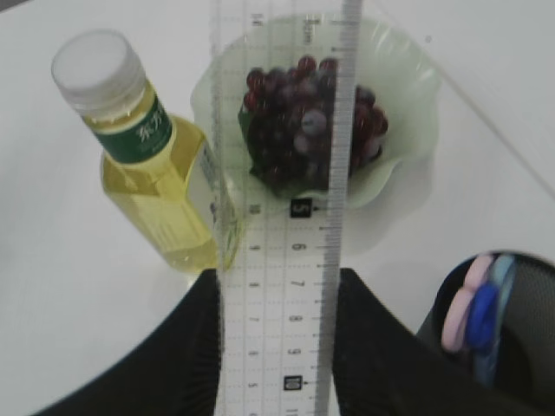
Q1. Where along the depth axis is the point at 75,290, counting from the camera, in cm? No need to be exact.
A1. approx. 37 centimetres

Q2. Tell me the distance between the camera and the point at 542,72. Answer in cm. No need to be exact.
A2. approx. 42 centimetres

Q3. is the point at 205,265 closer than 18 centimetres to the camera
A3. no

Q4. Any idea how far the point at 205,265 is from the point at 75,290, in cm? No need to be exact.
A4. approx. 12 centimetres

